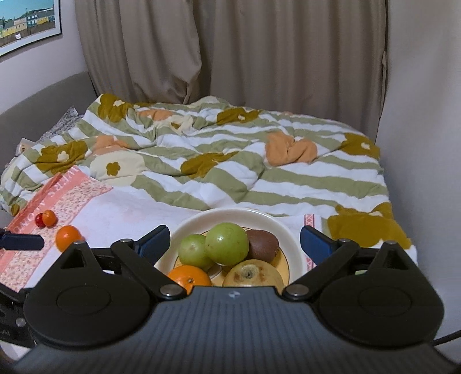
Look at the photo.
**Question:** I'm trying to figure out the layout here. Is the cloth at column 284, row 150 on the left or the right of the larger orange at column 188, row 276 in the photo?
**Answer:** Right.

**Question:** Is the width of the green apple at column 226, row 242 under 2.4 cm? Yes or no?
**Answer:** No.

**Question:** To land on the cloth at column 284, row 150, should the larger orange at column 188, row 276 move up or down on screen?
**Answer:** Up.

**Question:** So to get the white bowl at column 248, row 218 to the larger orange at column 188, row 276, are we moving it closer to the camera or farther from the camera?
**Answer:** Closer.

**Question:** is the cloth at column 284, row 150 farther from the camera than the larger orange at column 188, row 276 or closer? one word please
**Answer:** Farther.

**Question:** With the green apple as the destination, does the cloth at column 284, row 150 travel closer to the camera or farther from the camera?
**Answer:** Closer.

